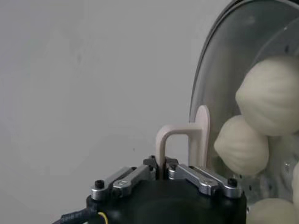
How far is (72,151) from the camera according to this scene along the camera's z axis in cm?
52.3

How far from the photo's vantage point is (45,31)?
0.492 meters

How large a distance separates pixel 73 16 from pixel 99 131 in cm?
29.0

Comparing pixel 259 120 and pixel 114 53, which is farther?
pixel 114 53

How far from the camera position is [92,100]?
510 millimetres

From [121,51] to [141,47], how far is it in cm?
4.9

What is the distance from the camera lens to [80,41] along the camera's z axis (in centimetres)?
49.4

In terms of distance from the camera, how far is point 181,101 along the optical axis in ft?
1.675

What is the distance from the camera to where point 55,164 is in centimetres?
52.7

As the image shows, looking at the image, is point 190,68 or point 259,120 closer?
point 259,120

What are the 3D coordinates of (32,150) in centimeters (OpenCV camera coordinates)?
(-30.9, 10.2, 52.3)

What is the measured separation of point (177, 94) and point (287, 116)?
345 mm

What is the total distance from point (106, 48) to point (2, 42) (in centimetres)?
26.3

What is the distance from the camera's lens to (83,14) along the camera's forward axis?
0.487 m

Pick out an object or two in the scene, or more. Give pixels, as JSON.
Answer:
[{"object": "glass", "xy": [229, 55]}]

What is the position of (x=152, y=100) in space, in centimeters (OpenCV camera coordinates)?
(0.6, -2.8, 51.1)

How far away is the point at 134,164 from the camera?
0.529 metres
